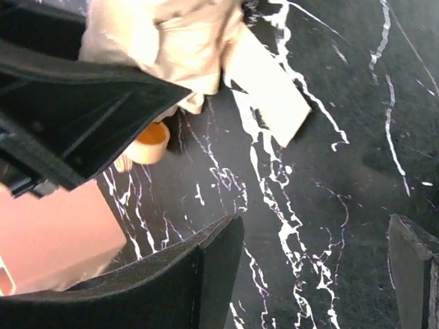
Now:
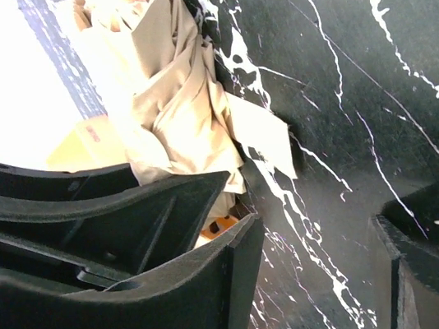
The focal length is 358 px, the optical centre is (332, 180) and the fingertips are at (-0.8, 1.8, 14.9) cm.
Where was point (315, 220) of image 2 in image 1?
[288, 163]
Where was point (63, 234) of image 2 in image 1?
[0, 85]
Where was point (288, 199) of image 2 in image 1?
[263, 138]
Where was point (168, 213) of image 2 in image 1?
[118, 106]
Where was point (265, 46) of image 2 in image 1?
out of view
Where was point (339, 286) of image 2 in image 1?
[287, 230]
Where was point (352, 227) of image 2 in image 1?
[331, 176]
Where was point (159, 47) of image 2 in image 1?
out of view
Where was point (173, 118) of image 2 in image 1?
[185, 27]
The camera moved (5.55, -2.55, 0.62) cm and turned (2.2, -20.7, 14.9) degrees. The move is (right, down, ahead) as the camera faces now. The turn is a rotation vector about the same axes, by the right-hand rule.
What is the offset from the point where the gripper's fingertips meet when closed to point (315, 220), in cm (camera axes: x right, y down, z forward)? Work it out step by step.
Same point in image 1: (288, 163)
Lens distortion: small
With the camera's turn undone = (288, 163) rotated by (-2.2, 20.7, -14.9) degrees = (417, 172)
Parallax in x = 417 - 315 = 102 px
Pixels from centre = 417 - 332 = 85 px
Depth = (focal length × move right - pixels from centre × move ahead) / parallax = (358 × 5.55 - 85 × 0.62) / 102 = (1986.9 - 52.7) / 102 = 1934.2 / 102 = 19.0 cm
Right of the camera = (x - centre x) × depth / focal length = (315 - 332) × 19.0 / 358 = -0.9 cm
Down from the camera = (y - centre y) × depth / focal length = (220 - 180) × 19.0 / 358 = 2.1 cm
From the fingertips = (right, down, depth) - fingertips = (-0.9, 2.1, 19.0) - (-0.8, 1.8, 14.9) = (-0.1, 0.3, 4.1) cm
Between the fingers? no
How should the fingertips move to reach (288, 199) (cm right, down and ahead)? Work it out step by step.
Same point in image 1: (263, 138)
Lens distortion: small
With the camera's turn undone = (263, 138) rotated by (-2.2, 20.7, -14.9) degrees = (386, 154)
Parallax in x = 386 - 288 = 98 px
Pixels from centre = 386 - 332 = 54 px
Depth = (focal length × move right - pixels from centre × move ahead) / parallax = (358 × 5.55 - 54 × 0.62) / 98 = (1986.9 - 33.48) / 98 = 1953.42 / 98 = 19.9 cm
Right of the camera = (x - centre x) × depth / focal length = (288 - 332) × 19.9 / 358 = -2.4 cm
Down from the camera = (y - centre y) × depth / focal length = (199 - 180) × 19.9 / 358 = 1.1 cm
From the fingertips = (right, down, depth) - fingertips = (-2.4, 1.1, 19.9) - (-0.8, 1.8, 14.9) = (-1.6, -0.7, 5.0) cm
Between the fingers? no
